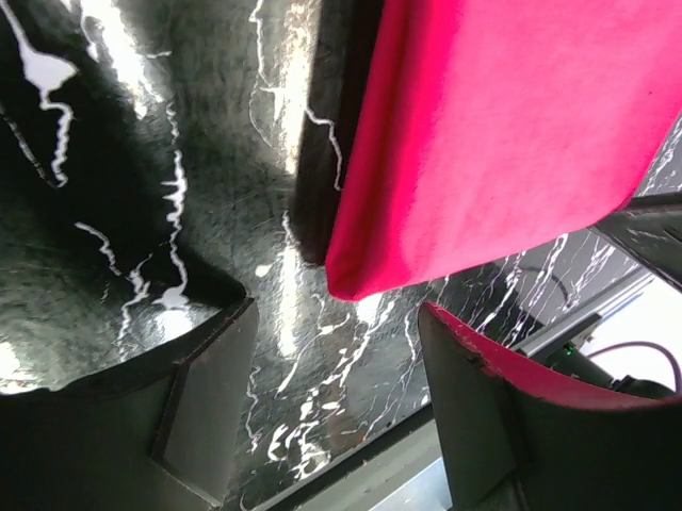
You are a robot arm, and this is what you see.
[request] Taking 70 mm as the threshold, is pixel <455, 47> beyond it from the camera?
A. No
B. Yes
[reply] B.
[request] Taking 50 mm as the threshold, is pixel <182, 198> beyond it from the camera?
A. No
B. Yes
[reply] B.
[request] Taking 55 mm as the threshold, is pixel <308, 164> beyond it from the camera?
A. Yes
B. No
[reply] A.
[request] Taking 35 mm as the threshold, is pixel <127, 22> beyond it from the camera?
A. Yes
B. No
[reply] A.
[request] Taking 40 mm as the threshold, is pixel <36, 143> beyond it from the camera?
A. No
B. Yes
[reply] B.
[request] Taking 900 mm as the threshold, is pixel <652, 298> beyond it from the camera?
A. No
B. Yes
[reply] A.
